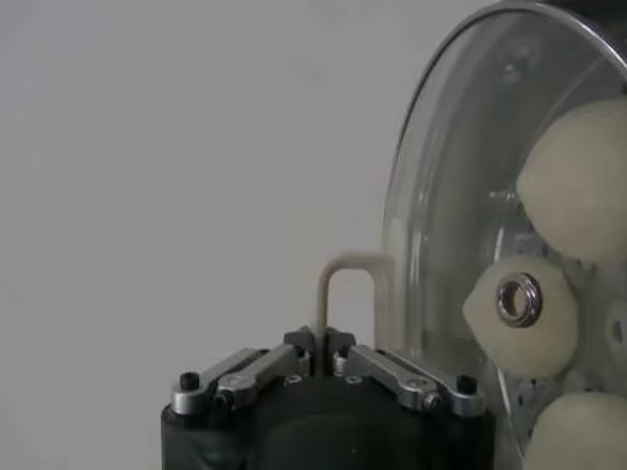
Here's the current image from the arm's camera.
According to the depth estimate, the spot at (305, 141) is 50.1 centimeters from the camera.
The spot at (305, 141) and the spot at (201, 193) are 13.8 centimeters apart.
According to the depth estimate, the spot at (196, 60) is 49.6 centimeters from the camera.
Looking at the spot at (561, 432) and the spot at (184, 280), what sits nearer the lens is the spot at (561, 432).
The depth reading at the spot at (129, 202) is 48.2 centimeters.
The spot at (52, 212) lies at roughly 47.4 centimeters from the camera.
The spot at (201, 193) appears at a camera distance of 48.6 centimeters.
